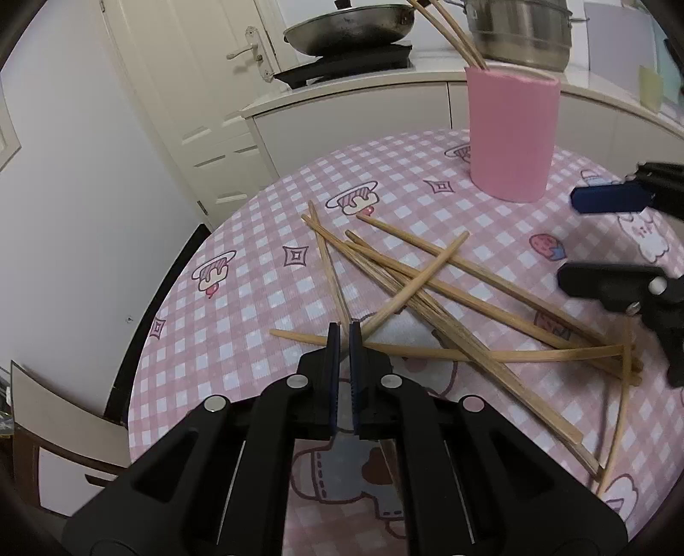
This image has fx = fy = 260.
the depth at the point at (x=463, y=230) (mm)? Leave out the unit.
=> 184
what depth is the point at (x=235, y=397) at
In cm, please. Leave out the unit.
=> 14.2
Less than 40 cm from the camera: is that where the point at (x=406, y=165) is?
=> Yes
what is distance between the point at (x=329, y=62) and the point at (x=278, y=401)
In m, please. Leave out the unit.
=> 0.517
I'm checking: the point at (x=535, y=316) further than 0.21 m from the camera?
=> No
